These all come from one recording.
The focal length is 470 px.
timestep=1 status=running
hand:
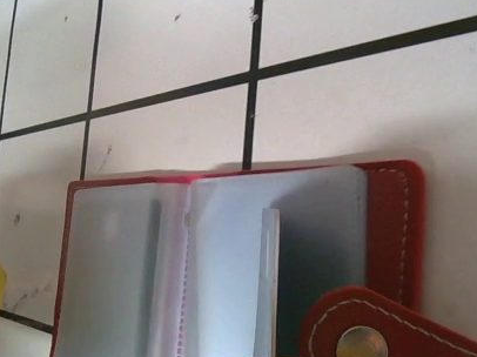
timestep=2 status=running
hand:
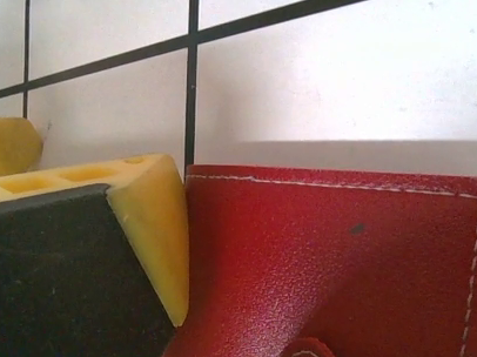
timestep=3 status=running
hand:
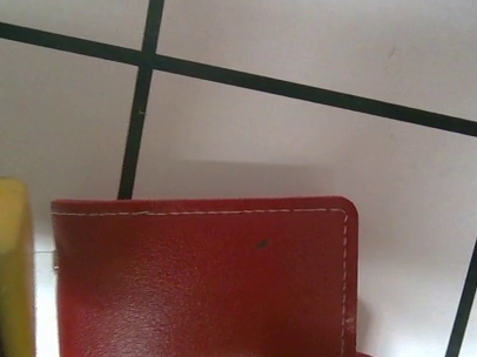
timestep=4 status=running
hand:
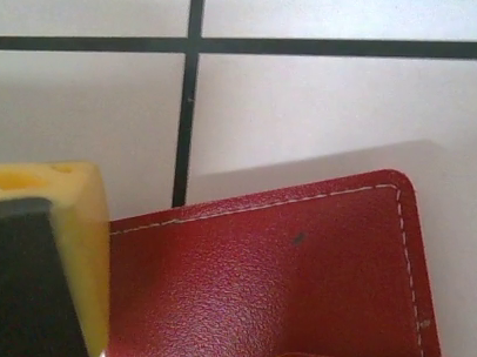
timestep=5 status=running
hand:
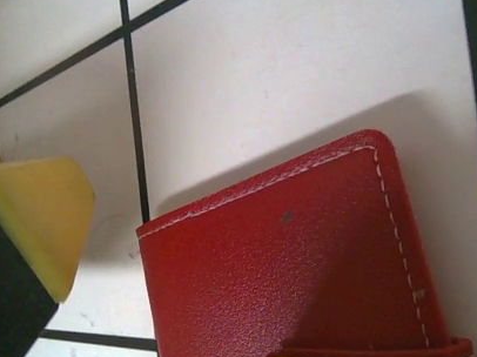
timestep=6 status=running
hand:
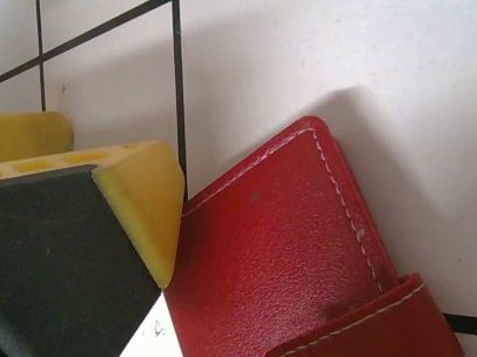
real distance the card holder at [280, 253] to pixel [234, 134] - 4.5cm.
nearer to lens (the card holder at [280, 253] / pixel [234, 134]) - The card holder at [280, 253].
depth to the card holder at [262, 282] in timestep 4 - 10.3cm.
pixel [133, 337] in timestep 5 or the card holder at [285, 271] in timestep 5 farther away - Pixel [133, 337] in timestep 5.
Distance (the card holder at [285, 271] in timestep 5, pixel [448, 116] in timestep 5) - 4.4cm.
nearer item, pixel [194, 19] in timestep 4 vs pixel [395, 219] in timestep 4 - Pixel [395, 219] in timestep 4.
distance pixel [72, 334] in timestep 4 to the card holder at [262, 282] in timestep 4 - 4.2cm.
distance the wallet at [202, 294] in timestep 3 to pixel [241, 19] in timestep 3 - 7.1cm.
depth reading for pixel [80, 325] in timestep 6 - 10.2cm.
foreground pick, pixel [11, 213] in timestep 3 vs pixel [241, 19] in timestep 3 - Pixel [11, 213] in timestep 3.
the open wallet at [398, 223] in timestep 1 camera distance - 10.8cm.
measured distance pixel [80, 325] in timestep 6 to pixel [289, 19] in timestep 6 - 9.5cm.
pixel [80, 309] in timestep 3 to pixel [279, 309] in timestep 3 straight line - 4.9cm.
